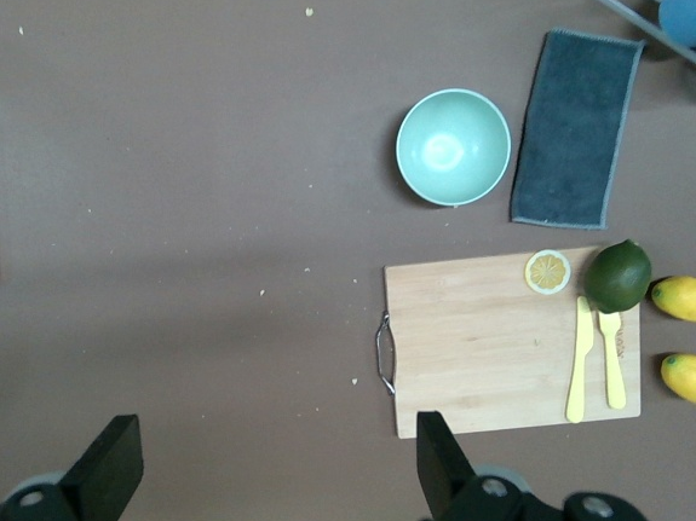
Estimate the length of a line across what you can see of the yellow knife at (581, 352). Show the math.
Real span ~ 16.5 cm
Opposite edges: (575, 422), (587, 301)
Apparent span = sqrt((587 - 575)**2 + (422 - 301)**2) = 122 px
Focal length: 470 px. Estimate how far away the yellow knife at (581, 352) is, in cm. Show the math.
Depth = focal length * real span / apparent span = 470 * 16.5 / 122 = 63.6 cm
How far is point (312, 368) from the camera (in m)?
0.62
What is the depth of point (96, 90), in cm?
58.4
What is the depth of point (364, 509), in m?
0.65
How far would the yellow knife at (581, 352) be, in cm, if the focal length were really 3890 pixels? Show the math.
Depth = focal length * real span / apparent span = 3890 * 16.5 / 122 = 526.1 cm
